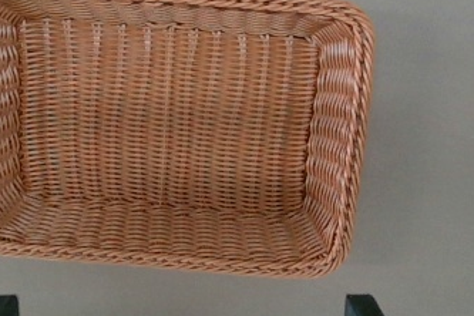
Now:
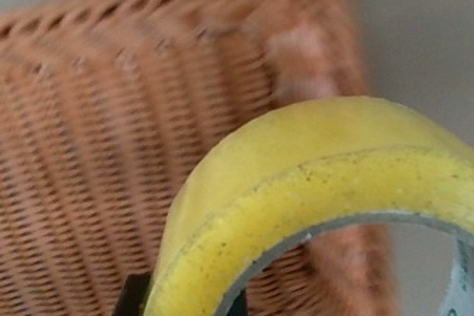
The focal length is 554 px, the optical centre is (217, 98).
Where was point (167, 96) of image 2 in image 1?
[258, 69]
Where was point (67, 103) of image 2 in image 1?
[202, 53]
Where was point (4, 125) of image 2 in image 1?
[161, 56]
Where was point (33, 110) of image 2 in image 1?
[181, 52]
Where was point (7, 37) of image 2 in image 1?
[213, 1]
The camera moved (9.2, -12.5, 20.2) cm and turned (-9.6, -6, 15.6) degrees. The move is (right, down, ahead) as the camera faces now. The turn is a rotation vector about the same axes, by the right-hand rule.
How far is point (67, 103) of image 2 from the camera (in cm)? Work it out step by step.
Same point in image 1: (202, 53)
Lens distortion: small
Without the rotation = (202, 53) rotated by (9.6, 6, -15.6) degrees = (235, -44)
Shift in x = 235 - 67 = 168 px
Pixels from centre = 235 - 217 = 18 px
Depth = (focal length * move right - pixels from centre * move ahead) / shift = (554 * 9.2 - 18 * 20.2) / 168 = (5096.8 - 363.6) / 168 = 4733.2 / 168 = 28.2 cm
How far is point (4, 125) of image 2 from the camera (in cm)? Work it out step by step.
Same point in image 1: (161, 56)
Lens distortion: small
Without the rotation = (161, 56) rotated by (9.6, 6, -15.6) degrees = (196, -29)
Shift in x = 196 - 4 = 192 px
Pixels from centre = 196 - 217 = -21 px
Depth = (focal length * move right - pixels from centre * move ahead) / shift = (554 * 9.2 - (-21) * 20.2) / 192 = (5096.8 - (-424.2)) / 192 = 5521 / 192 = 28.8 cm
